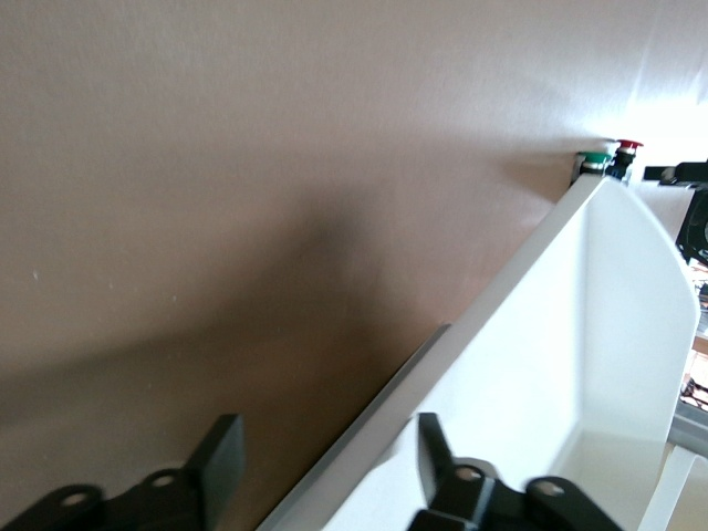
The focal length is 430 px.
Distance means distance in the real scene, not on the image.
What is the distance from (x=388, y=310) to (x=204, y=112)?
0.22m

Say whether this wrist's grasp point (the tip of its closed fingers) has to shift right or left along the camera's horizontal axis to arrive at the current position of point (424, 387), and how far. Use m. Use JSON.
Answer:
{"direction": "right", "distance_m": 0.036}

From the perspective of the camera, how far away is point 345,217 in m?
0.30

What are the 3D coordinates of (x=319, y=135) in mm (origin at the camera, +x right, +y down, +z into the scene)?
(-23, -82, 260)

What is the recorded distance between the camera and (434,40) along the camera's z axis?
0.992 ft

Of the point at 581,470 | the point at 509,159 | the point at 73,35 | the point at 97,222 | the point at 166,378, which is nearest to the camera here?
the point at 73,35

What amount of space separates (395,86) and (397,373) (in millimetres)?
253

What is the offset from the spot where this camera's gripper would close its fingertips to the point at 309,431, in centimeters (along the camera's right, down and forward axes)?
(-2.9, 6.8, 18.1)

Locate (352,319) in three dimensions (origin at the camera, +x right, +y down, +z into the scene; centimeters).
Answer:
(-0.4, 3.8, 33.8)

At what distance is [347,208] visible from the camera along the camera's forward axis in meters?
0.30

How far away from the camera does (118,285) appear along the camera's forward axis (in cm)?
20.7

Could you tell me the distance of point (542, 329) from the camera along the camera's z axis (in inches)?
10.66

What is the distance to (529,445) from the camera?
0.32 meters

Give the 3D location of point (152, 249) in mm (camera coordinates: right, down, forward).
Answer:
(-102, -10, 212)

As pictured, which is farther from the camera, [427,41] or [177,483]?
[427,41]

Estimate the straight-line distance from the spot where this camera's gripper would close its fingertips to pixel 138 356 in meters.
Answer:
0.12

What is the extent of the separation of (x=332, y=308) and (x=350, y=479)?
17.9 cm

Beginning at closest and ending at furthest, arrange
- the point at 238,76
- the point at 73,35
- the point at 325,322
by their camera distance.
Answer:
the point at 73,35 < the point at 238,76 < the point at 325,322

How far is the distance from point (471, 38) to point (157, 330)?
1.003 feet

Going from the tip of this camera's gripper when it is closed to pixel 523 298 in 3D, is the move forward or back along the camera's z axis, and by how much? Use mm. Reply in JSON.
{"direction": "forward", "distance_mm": 64}

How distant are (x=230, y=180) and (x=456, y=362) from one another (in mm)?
149

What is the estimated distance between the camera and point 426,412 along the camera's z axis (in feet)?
0.51

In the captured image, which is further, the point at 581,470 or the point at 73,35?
the point at 581,470

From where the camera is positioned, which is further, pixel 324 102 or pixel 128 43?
pixel 324 102

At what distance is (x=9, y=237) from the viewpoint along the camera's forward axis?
0.560 ft

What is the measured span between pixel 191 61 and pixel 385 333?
0.839 ft

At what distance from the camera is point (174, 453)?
260mm
